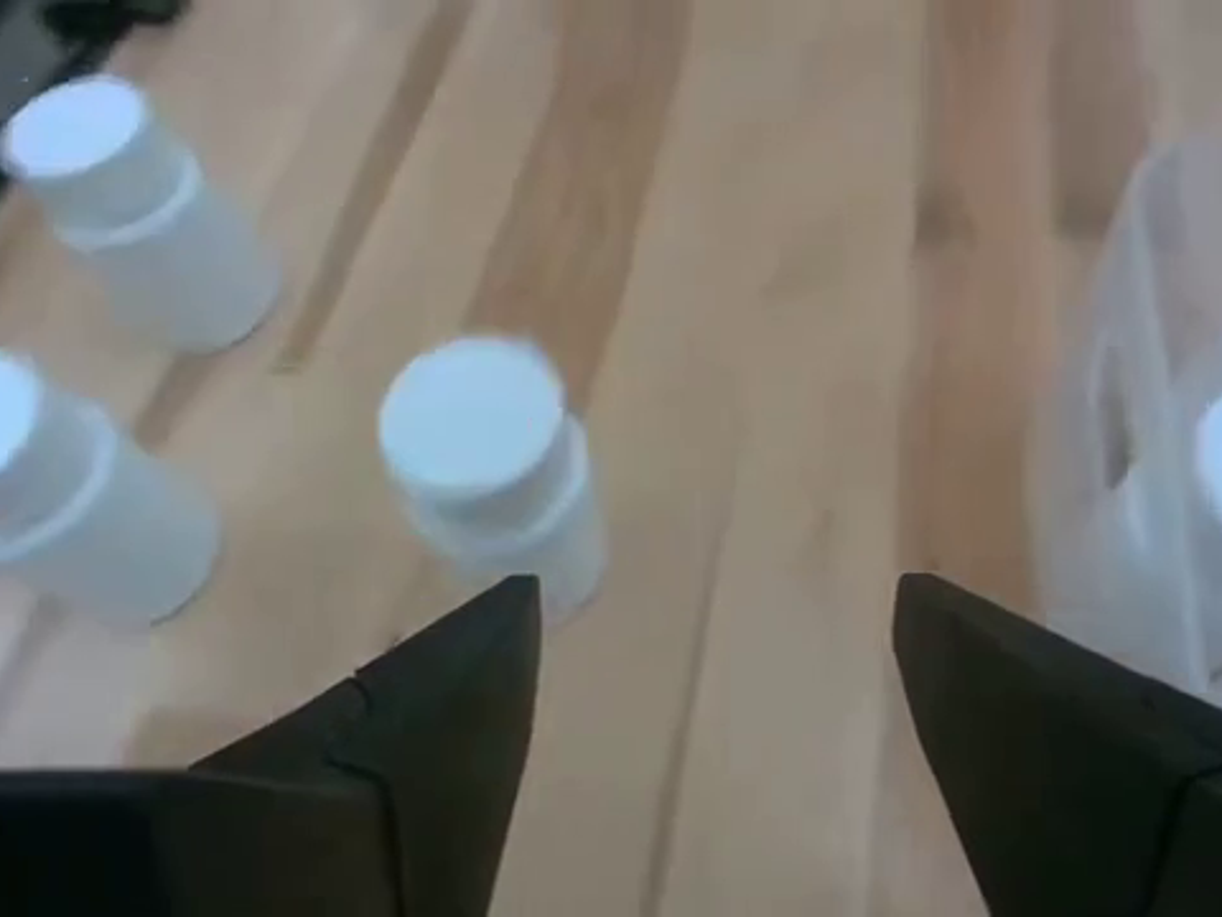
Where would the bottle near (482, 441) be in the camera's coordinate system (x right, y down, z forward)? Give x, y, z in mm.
-29, -4, 154

